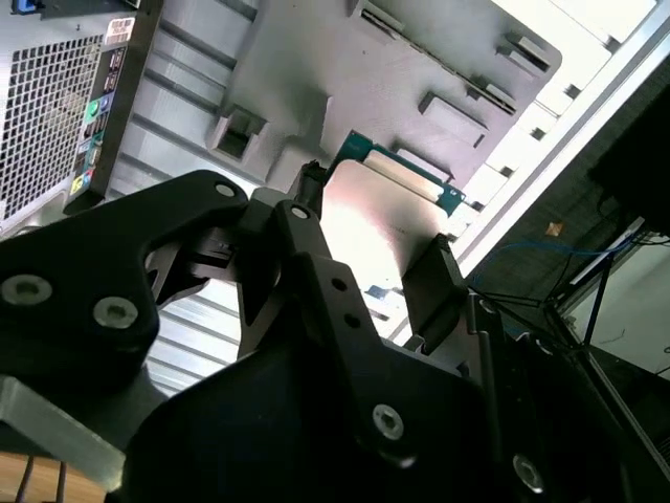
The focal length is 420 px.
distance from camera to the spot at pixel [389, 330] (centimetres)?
Approximately 46.9 centimetres.
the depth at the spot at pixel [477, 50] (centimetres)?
About 30.7 centimetres from the camera.
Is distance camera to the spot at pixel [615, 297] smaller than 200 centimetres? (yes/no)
Yes.
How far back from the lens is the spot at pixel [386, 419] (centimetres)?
6.5 centimetres from the camera.
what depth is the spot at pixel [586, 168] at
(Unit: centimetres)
120.4 centimetres or so.
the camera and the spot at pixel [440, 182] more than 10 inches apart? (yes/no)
No.
